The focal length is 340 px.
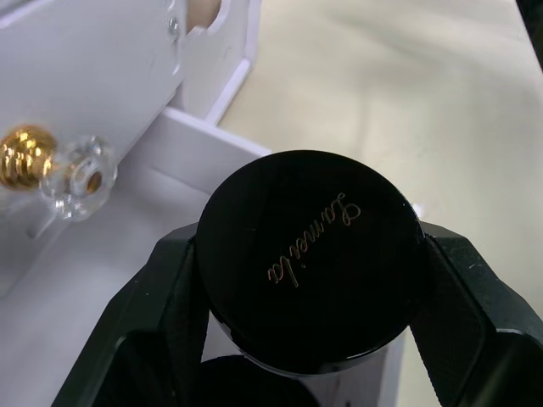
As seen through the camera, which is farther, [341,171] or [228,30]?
[228,30]

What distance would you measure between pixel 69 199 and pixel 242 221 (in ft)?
0.135

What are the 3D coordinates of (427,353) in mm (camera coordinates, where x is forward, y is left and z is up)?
(74, -35, -34)

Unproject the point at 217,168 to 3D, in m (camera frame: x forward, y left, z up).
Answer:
(0.151, 0.025, 0.016)

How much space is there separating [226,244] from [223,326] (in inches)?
0.67

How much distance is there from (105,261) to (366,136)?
0.630 feet

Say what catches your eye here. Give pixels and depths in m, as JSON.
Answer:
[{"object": "compact", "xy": [310, 259], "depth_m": 0.074}]

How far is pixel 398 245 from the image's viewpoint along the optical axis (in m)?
0.075

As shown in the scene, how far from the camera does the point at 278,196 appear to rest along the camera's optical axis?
0.264 feet

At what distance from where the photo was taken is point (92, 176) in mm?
81

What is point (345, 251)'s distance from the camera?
0.244 ft

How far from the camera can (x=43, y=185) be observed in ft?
0.247

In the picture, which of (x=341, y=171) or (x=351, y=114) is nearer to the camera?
(x=341, y=171)

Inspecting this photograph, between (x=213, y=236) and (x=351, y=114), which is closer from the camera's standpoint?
(x=213, y=236)

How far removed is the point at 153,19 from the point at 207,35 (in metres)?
0.074

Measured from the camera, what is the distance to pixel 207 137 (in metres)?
0.142

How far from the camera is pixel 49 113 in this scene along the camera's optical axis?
85 millimetres

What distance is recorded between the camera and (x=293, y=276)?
7.2 centimetres
